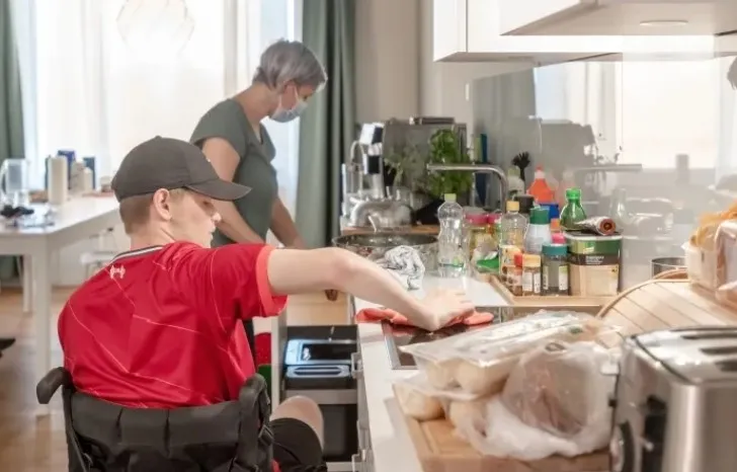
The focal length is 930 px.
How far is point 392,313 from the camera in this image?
1912 millimetres

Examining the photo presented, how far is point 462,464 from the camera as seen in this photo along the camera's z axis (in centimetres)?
106

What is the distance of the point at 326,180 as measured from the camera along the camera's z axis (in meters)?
6.20

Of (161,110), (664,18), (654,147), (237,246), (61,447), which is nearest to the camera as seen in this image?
(664,18)

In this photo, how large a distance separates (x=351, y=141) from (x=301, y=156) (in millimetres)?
353

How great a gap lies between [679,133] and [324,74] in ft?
5.65

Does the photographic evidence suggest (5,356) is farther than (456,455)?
Yes

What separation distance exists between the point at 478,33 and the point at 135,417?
1.37 metres

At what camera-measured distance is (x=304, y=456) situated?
2029 millimetres

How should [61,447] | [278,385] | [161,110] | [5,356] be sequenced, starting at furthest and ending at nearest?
1. [161,110]
2. [5,356]
3. [61,447]
4. [278,385]

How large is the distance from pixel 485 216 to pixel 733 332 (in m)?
1.82

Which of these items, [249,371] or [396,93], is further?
[396,93]

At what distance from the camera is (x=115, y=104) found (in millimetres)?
6242

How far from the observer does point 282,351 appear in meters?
3.05

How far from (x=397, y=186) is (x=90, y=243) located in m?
3.25

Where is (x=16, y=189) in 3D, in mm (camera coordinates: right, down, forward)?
(-1741, -228, 4605)

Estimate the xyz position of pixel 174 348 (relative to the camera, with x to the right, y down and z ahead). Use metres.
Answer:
(-0.34, 0.20, 1.62)

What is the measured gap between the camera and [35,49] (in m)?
6.20

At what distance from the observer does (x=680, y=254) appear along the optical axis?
71.4 inches

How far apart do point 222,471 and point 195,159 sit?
601 millimetres

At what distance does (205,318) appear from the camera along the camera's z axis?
161 centimetres

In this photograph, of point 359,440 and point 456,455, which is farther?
point 359,440

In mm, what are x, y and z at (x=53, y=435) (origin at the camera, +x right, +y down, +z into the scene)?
(-1217, 768, 3592)
